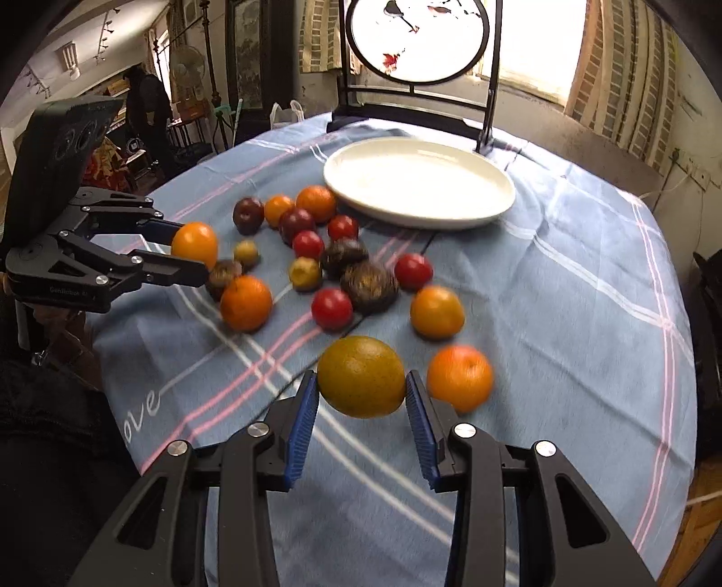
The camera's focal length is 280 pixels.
From the viewpoint of this shot, is pixel (197, 357) under 8 centimetres away? Return a boolean.
false
By how much does the camera's distance to pixel (187, 337) exceed its distance to pixel (511, 505)?
approx. 8.3 centimetres
Between pixel (585, 385) and pixel (197, 357), what's the distance?
approx. 31.6 centimetres
From the camera, how far is pixel (223, 281)?
approx. 22.4 centimetres
27 centimetres — is pixel (585, 385) closer than that to the camera? Return a boolean.
true
Work out how far pixel (229, 201) is from the camera's viewpoint.
approx. 33.4 centimetres
For the log: distance between pixel (511, 505) and pixel (489, 398)?
approx. 7.7 centimetres
distance from camera to pixel (489, 398)?
approx. 16.7 centimetres
